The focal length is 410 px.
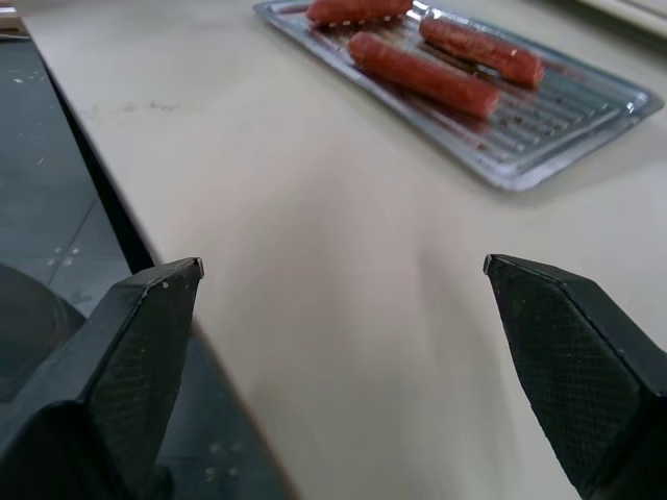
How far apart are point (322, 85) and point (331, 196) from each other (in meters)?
0.09

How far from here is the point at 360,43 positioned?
0.779 ft

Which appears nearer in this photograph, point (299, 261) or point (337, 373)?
point (337, 373)

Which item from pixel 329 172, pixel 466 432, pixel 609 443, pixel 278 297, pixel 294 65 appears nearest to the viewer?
pixel 609 443

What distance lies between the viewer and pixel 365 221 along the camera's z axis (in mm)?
163

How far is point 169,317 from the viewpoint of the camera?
8.0 centimetres

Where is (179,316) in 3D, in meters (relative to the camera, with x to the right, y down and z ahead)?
(-0.031, 0.014, 0.086)

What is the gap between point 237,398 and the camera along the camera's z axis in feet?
0.38

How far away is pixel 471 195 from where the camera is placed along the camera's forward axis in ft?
0.58

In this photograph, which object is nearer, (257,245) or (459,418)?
(459,418)

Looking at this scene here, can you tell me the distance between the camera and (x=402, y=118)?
0.21 m

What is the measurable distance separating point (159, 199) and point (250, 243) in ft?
0.15

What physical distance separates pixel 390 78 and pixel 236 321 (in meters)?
0.17

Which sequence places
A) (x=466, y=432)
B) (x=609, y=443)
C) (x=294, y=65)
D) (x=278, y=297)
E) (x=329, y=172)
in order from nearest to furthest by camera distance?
(x=609, y=443) → (x=466, y=432) → (x=278, y=297) → (x=329, y=172) → (x=294, y=65)

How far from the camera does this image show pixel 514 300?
0.09 meters

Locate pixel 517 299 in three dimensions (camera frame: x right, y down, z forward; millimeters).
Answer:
(41, 11, 87)

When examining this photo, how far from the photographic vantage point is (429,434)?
0.11 m

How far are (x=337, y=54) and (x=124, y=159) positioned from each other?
0.14 m

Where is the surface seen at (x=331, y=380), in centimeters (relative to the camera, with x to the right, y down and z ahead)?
(0.2, 3.9, 11.9)

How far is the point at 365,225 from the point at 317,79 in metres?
0.12

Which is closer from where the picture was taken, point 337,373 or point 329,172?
point 337,373

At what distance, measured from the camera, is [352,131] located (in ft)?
0.67
